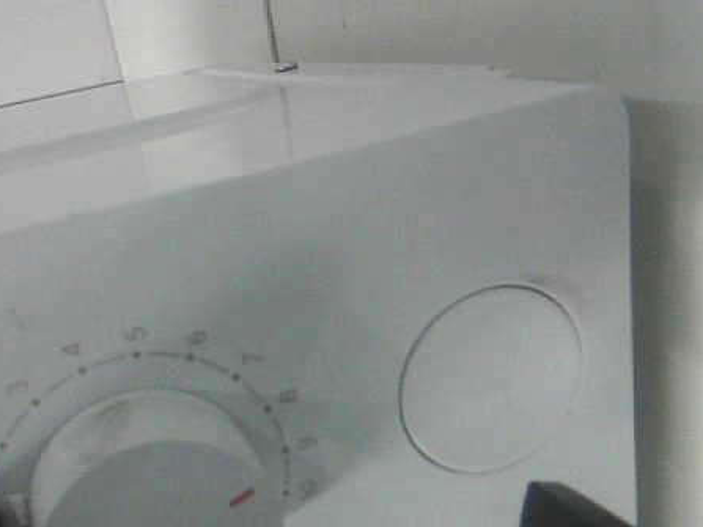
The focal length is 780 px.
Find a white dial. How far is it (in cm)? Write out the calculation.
Pixel: (156, 512)
Edges: (33, 521), (280, 521)
Span in the image = 280 - 33 = 247 px
Physical span ≈ 3.6 cm
Depth = focal length * physical span / span in the image = 780 * 3.6 / 247 = 11.4 cm
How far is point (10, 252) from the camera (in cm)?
11.2
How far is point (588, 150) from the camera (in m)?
0.13
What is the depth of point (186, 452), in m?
0.11
